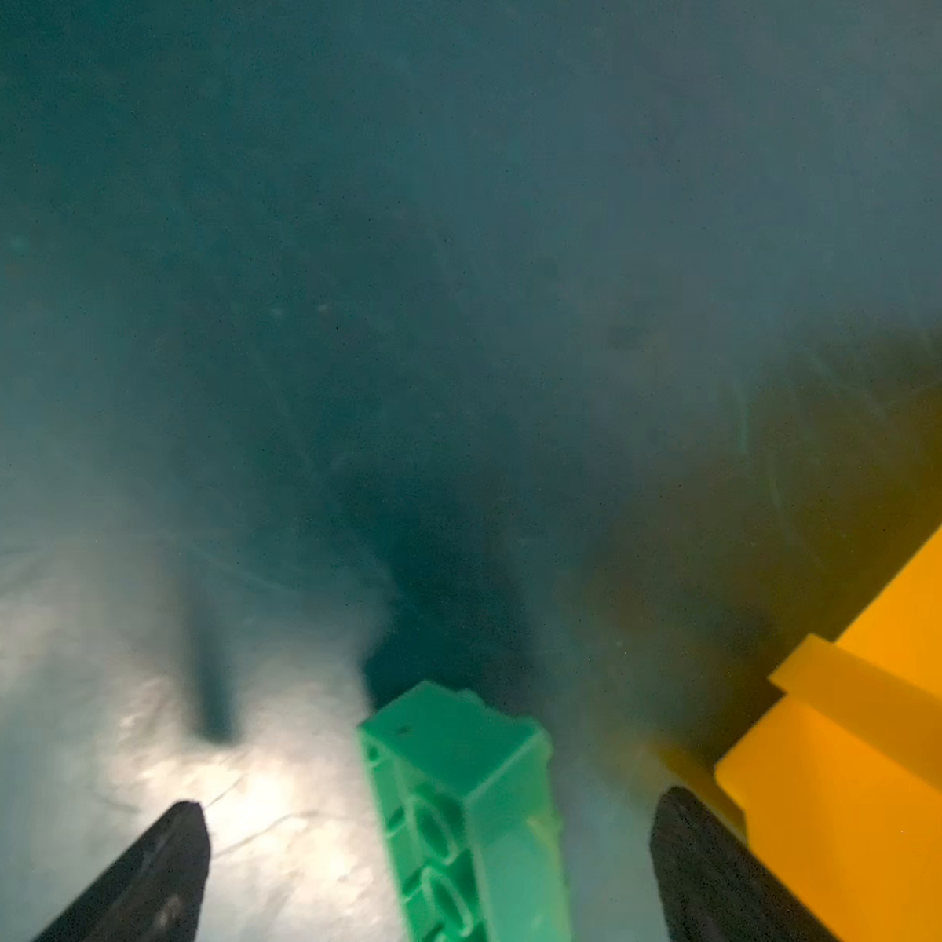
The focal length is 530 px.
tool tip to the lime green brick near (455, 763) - 1 cm
